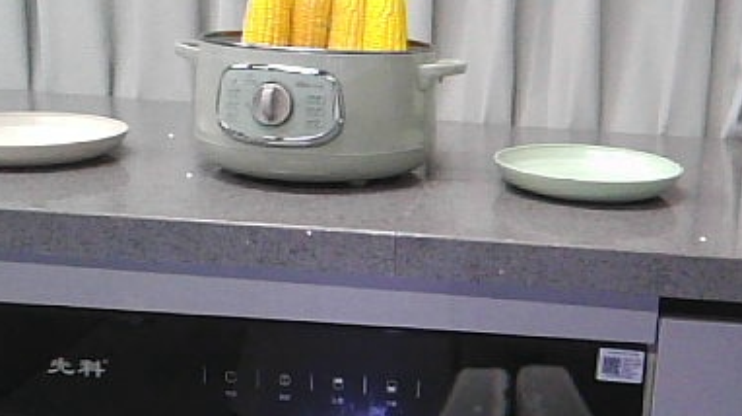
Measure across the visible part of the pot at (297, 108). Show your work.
Real size ≈ 23.3 cm
Edges: (193, 102), (433, 117)
Apparent size = √((433 − 193)² + (117 − 102)²) = 240 px
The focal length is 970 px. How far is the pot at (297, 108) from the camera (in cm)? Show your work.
Depth = focal length × real size / apparent size = 970 × 23.3 / 240 = 94.2 cm
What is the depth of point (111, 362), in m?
0.859
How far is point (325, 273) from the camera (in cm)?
81.9
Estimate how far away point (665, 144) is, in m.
1.337
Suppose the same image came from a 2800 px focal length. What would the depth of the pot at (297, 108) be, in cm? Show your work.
Depth = focal length × real size / apparent size = 2800 × 23.3 / 240 = 271.8 cm
